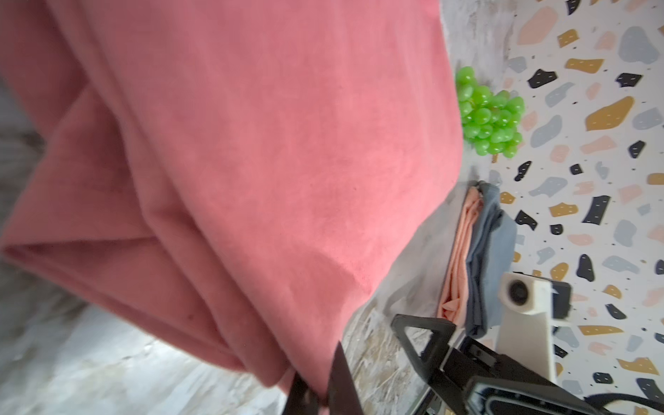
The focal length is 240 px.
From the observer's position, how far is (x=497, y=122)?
0.323 m

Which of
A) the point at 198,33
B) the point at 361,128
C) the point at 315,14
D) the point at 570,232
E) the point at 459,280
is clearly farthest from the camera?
the point at 570,232

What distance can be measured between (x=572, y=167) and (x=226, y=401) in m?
0.646

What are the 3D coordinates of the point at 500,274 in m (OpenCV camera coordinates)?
(0.290, 0.109, 0.412)

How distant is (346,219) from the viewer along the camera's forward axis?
4.35 inches

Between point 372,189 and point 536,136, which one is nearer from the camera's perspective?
point 372,189

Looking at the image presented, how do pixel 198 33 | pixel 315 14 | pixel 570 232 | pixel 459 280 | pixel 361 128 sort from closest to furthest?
1. pixel 198 33
2. pixel 315 14
3. pixel 361 128
4. pixel 459 280
5. pixel 570 232

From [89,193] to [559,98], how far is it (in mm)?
673

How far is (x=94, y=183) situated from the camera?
0.069 meters

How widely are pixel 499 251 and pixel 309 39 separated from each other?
1.454 ft

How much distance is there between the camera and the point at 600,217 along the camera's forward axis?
45.0cm

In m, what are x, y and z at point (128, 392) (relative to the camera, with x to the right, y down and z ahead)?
(-0.086, 0.073, 0.095)

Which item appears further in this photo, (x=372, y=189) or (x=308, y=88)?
(x=372, y=189)

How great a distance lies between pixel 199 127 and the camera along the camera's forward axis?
2.73 inches

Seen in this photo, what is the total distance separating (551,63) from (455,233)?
1.240 ft

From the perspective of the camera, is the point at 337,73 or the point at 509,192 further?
the point at 509,192

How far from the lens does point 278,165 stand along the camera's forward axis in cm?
8.5

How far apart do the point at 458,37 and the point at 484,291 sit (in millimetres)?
335

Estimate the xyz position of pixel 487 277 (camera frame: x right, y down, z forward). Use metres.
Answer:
(0.247, 0.106, 0.381)

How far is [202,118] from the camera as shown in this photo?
0.227ft

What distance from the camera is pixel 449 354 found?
0.831 ft

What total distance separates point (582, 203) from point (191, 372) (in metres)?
0.657

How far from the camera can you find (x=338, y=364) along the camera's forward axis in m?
0.075
